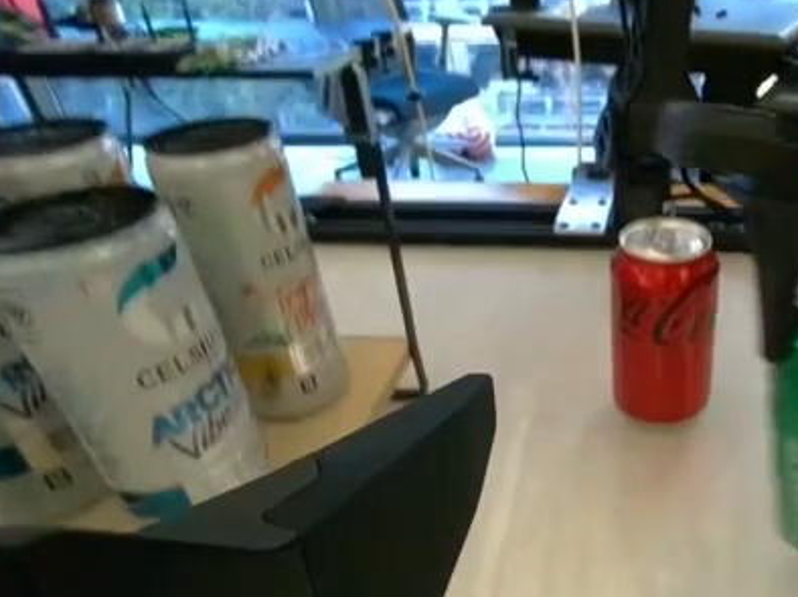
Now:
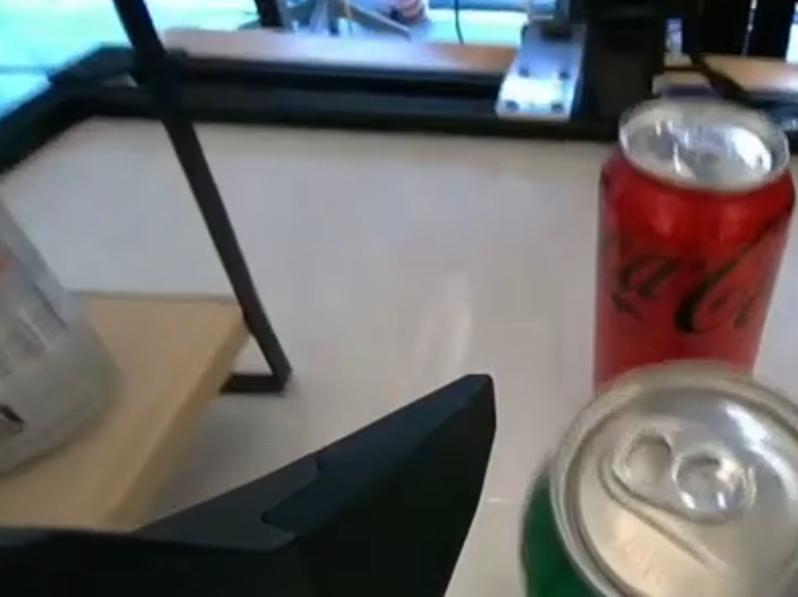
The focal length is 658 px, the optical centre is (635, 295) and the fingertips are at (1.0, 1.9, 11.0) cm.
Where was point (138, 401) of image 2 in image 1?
[359, 388]
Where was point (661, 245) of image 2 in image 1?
[641, 293]
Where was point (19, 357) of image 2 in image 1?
[316, 354]
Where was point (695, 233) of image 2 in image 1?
[660, 285]
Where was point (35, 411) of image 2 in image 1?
[321, 383]
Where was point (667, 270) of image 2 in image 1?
[645, 307]
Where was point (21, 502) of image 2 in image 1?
[313, 429]
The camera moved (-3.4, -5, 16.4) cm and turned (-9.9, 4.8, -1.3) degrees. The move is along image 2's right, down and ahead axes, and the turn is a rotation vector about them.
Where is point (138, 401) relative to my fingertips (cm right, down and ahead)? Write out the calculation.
Match in image 1: (359, 388)
Lens distortion: small
Corrected for the turn = (359, 388) rotated by (9.9, -4.8, 1.3) degrees = (294, 268)
Shift in x = 294 - 138 = 156 px
Pixels from centre = 294 - 635 = -341 px
Depth = (focal length * move right - pixels from centre * move ahead) / shift = (658 * (-3.4) - (-341) * 16.4) / 156 = (-2237.2 - (-5592.4)) / 156 = 3355.2 / 156 = 21.5 cm
Right of the camera ~ -16.5 cm
Down from the camera ~ 3.5 cm
From the fingertips = (right, down, depth) - fingertips = (-16.5, 3.5, 21.5) - (1.0, 1.9, 11.0) = (-17.5, 1.6, 10.5) cm
Between the fingers? no
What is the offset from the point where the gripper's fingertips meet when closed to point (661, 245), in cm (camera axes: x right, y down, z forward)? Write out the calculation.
Match in image 1: (641, 293)
Lens distortion: small
Corrected for the turn = (641, 293) rotated by (9.9, -4.8, 1.3) degrees = (587, 177)
Shift in x = 587 - 661 = -74 px
Pixels from centre = 587 - 635 = -48 px
Depth = (focal length * move right - pixels from centre * move ahead) / shift = (658 * (-3.4) - (-48) * 16.4) / (-74) = (-2237.2 - (-787.2)) / (-74) = -1450 / (-74) = 19.6 cm
Right of the camera = (x - centre x) * depth / focal length = (661 - 635) * 19.6 / 658 = 0.8 cm
Down from the camera = (y - centre y) * depth / focal length = (245 - 295) * 19.6 / 658 = -1.5 cm
From the fingertips = (right, down, depth) - fingertips = (0.8, -1.5, 19.6) - (1.0, 1.9, 11.0) = (-0.2, -3.4, 8.6) cm
Between the fingers? no
